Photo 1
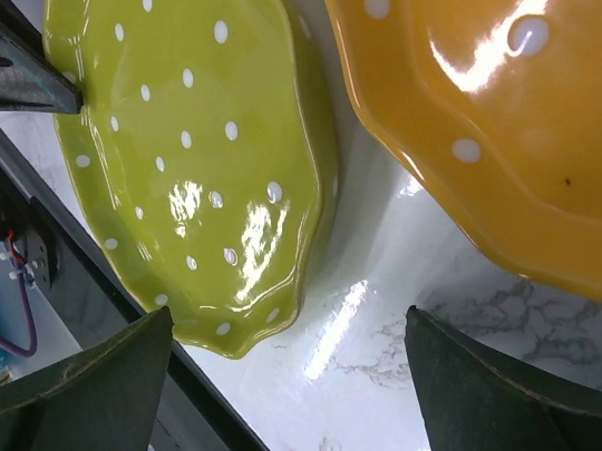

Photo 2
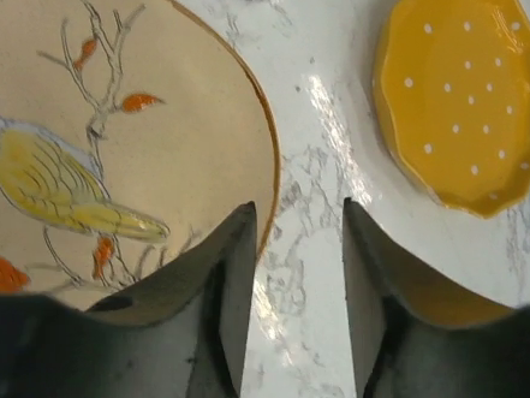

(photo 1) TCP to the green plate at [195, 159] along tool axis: 78 millimeters
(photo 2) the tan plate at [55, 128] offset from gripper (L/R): Left 114 millimeters
